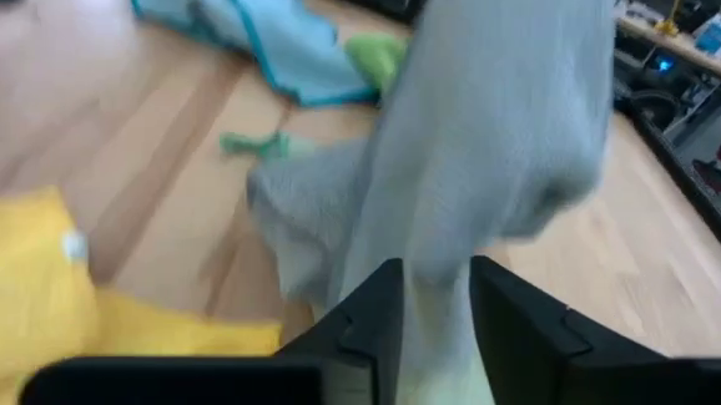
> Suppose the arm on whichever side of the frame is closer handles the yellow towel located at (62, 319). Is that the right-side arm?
No.
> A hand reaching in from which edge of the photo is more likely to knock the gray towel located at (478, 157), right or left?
Right.
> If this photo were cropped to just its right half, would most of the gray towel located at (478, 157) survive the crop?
Yes.
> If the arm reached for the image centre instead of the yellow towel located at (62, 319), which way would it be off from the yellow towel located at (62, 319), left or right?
Right.
